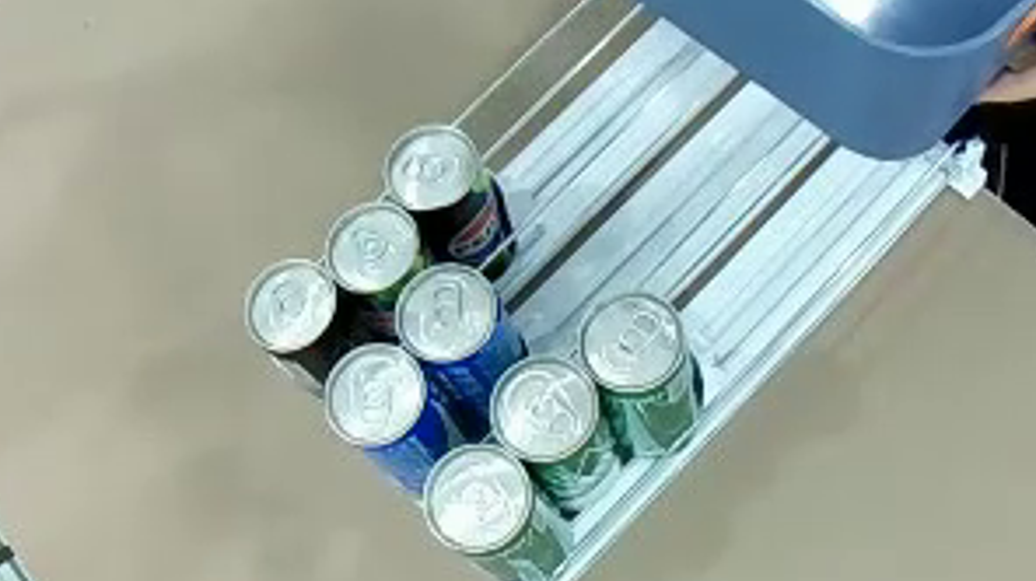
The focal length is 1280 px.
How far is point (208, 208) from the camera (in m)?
0.826
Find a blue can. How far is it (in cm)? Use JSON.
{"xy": [386, 411], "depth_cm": 60.5}
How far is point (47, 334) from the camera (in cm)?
80.9
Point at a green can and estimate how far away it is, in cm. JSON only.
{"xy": [635, 348], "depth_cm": 60.3}
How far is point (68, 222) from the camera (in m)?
0.838
